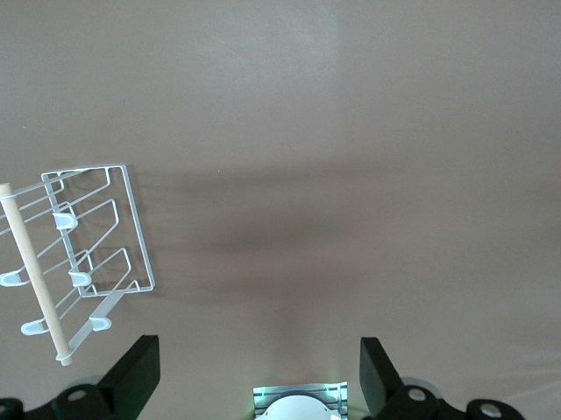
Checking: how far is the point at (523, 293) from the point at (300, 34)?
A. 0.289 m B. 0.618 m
B.
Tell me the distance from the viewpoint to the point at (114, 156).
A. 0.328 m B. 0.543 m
B.
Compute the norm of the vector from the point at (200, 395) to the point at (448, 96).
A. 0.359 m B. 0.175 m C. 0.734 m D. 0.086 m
C.
